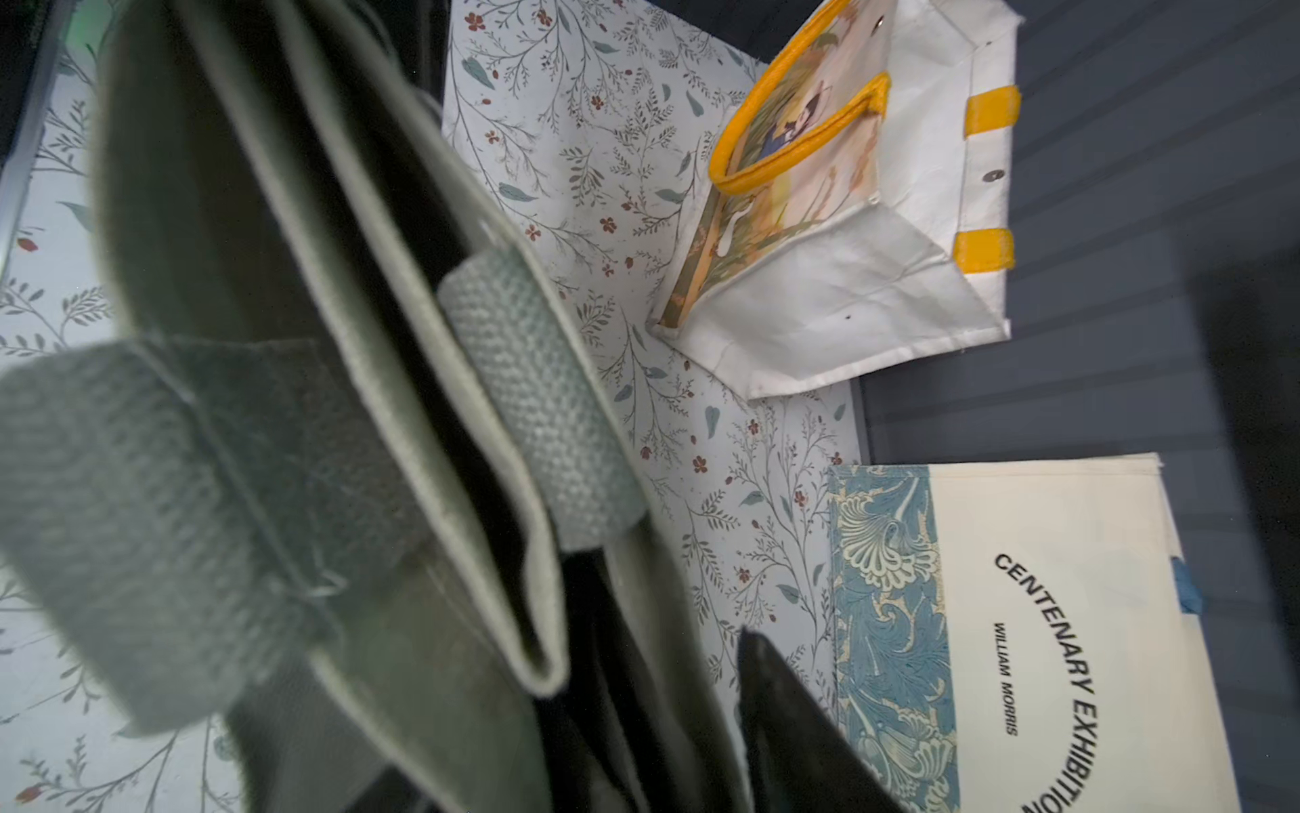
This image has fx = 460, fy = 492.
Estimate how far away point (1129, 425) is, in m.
0.38
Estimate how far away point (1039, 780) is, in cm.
36.1
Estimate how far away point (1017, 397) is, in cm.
45.6
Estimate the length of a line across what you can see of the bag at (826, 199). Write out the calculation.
Actual size ~ 28.1 cm
Edge pixels: (689, 199), (1007, 199)
Size in pixels = 1007 - 689 = 318 px
